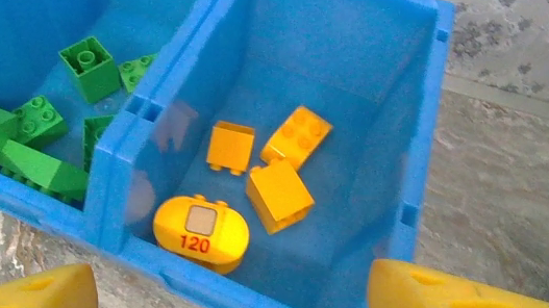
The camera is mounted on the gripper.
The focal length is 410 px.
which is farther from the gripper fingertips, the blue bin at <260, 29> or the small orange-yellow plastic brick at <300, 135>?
blue bin
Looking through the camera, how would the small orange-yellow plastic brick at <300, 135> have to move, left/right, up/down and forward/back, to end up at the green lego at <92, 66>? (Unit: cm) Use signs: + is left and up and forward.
[16.6, 5.6, 0.2]
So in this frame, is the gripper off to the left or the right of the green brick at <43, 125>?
right
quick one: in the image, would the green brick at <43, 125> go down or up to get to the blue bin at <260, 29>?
up
